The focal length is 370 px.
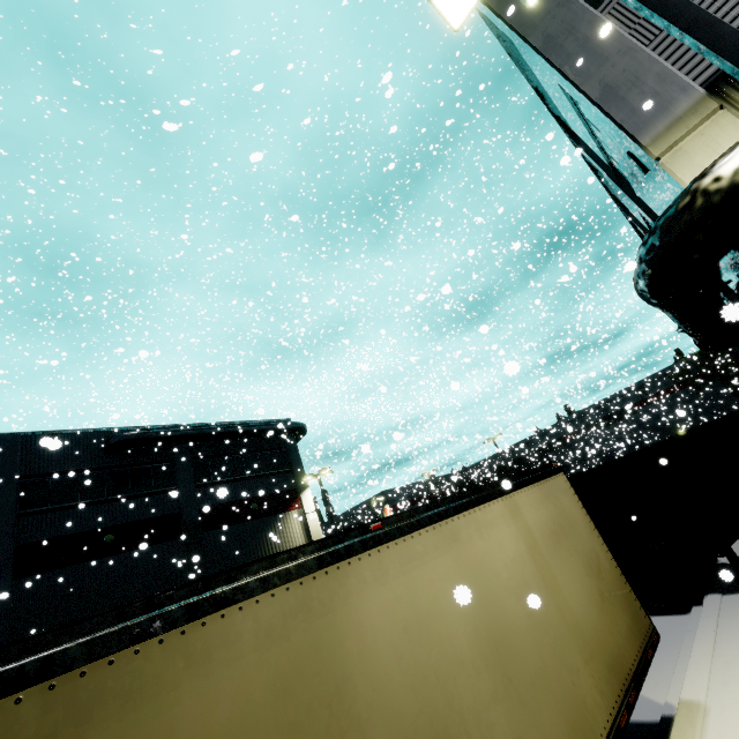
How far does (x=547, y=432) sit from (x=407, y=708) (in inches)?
2603

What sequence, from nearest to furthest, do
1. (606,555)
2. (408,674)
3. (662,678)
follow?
(408,674), (606,555), (662,678)

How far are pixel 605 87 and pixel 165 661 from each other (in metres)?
9.95

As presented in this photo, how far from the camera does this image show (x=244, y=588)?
2545 millimetres

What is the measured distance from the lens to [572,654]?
4230mm

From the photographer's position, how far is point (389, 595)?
10.5 ft

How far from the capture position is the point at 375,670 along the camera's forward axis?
2799 millimetres

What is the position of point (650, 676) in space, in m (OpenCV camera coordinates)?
(5.32, 5.80, 7.00)

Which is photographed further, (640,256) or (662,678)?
(662,678)

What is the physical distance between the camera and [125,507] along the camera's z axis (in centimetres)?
2020

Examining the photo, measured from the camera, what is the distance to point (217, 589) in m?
2.49

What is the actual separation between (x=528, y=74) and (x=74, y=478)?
27.0m

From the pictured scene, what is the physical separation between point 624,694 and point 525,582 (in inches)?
69.1

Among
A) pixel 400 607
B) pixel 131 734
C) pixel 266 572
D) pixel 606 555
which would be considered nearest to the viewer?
pixel 131 734

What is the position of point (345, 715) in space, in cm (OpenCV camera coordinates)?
(-16, 235, 252)

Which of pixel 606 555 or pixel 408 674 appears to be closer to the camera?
pixel 408 674

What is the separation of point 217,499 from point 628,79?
25.8 metres

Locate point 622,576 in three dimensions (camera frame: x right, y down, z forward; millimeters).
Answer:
(4092, 3346, 5965)

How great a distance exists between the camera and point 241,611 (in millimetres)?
2475

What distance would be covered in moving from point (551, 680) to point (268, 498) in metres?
24.1

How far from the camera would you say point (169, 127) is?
4.28 meters

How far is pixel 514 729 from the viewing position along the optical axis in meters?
3.25
